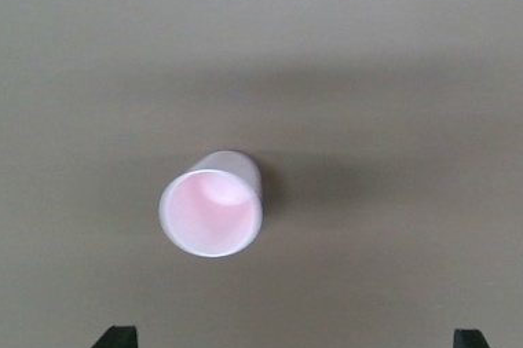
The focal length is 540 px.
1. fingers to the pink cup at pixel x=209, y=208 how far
331 millimeters
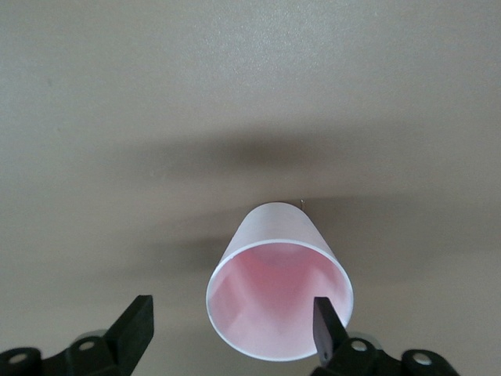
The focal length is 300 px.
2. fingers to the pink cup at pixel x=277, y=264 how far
79 millimeters
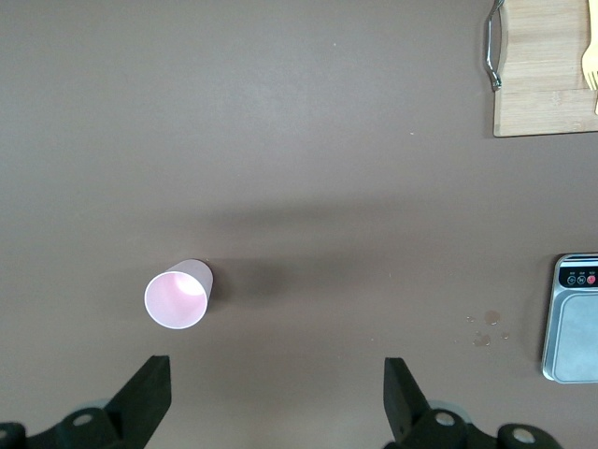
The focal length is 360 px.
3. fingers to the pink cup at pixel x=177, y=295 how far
371 millimeters
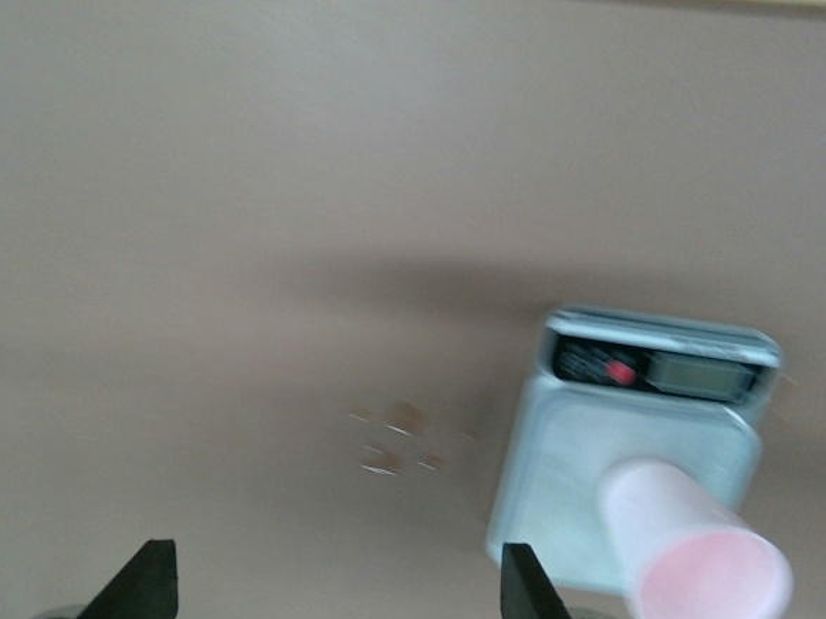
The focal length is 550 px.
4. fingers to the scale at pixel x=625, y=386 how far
253 millimeters
